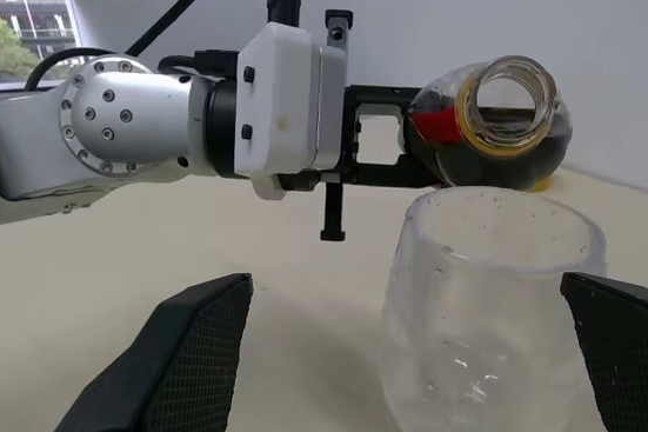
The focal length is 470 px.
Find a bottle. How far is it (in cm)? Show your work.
Location: (476, 120)
Edges: (409, 148), (567, 111)
Apparent size = sqrt((567 - 409)^2 + (148 - 111)^2) = 162 px
Real size ≈ 7.1 cm
Depth = focal length * real size / apparent size = 470 * 7.1 / 162 = 20.6 cm
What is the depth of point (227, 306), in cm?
8.9
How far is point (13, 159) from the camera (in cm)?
22.8
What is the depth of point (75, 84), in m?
0.23
